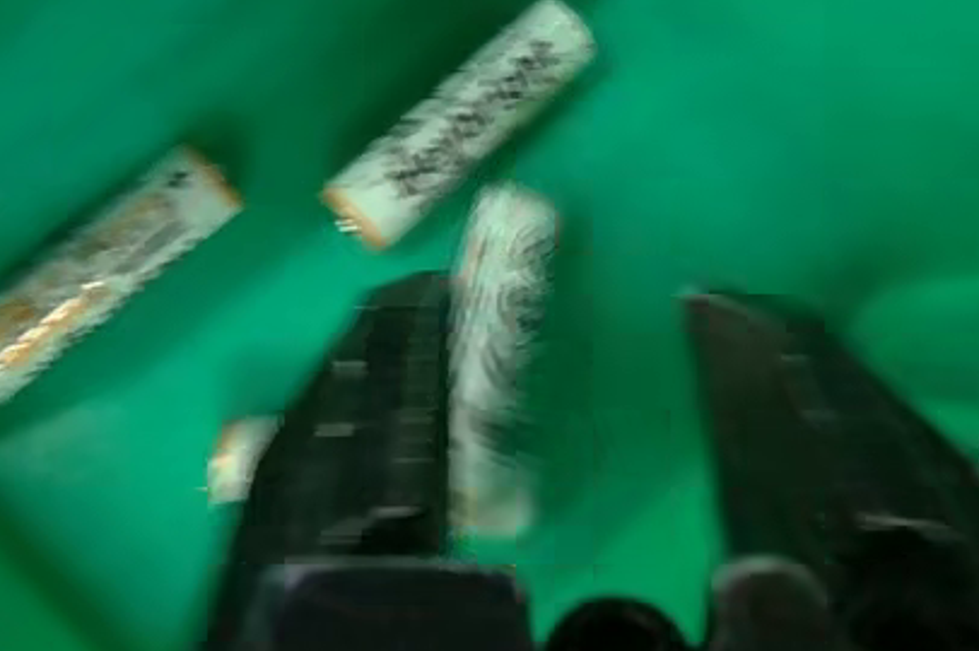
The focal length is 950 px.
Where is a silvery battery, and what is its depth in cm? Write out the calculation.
Pixel: (411, 167)
Edges: (345, 228), (581, 17)
Size in the image = sqrt((581 - 345)^2 + (228 - 17)^2) = 317 px
Physical size: about 5.0 cm
Distance from the camera = focal length * physical size / size in the image = 950 * 5.0 / 317 = 15.0 cm
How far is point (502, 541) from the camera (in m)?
0.157
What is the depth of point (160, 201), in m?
0.148
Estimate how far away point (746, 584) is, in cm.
6.1
